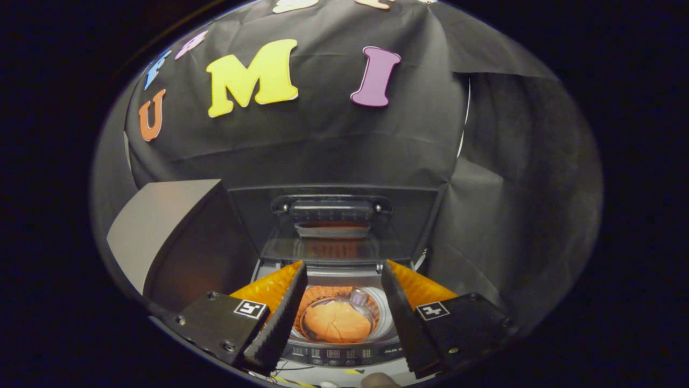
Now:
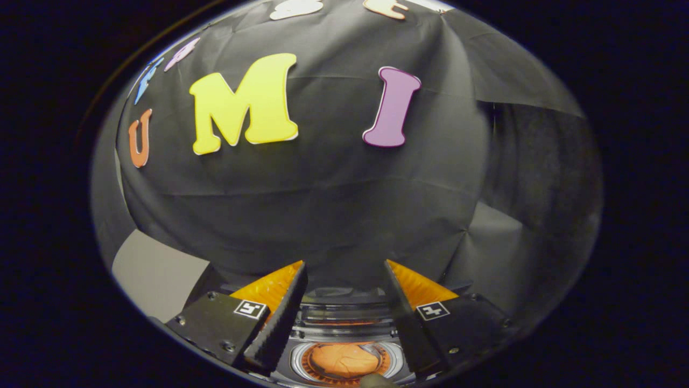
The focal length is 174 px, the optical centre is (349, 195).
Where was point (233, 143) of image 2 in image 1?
[245, 105]
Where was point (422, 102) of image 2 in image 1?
[402, 72]
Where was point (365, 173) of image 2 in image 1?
[353, 127]
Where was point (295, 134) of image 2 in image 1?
[295, 95]
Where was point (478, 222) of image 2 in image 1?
[460, 175]
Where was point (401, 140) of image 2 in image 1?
[385, 101]
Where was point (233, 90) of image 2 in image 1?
[246, 66]
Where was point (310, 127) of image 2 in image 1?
[307, 90]
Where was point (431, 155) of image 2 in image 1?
[411, 113]
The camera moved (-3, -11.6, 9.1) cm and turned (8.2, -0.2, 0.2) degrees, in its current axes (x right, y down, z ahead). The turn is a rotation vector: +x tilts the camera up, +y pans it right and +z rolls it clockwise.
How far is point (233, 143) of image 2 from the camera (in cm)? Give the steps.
Match in image 1: (245, 105)
Lens distortion: too large to triangulate
Estimated depth: about 39.1 cm
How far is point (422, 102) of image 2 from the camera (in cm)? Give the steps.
Match in image 1: (402, 72)
Lens distortion: too large to triangulate
Estimated depth: about 41.7 cm
